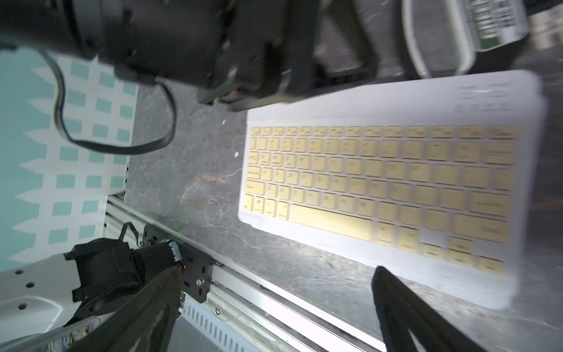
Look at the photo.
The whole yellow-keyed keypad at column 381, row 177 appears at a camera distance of 7.3 inches.
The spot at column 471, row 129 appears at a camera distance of 6.1 inches.
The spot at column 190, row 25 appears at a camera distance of 3.8 inches.
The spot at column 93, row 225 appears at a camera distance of 20.1 inches.
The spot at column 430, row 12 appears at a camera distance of 7.6 inches.
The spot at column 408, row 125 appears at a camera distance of 6.9 inches.
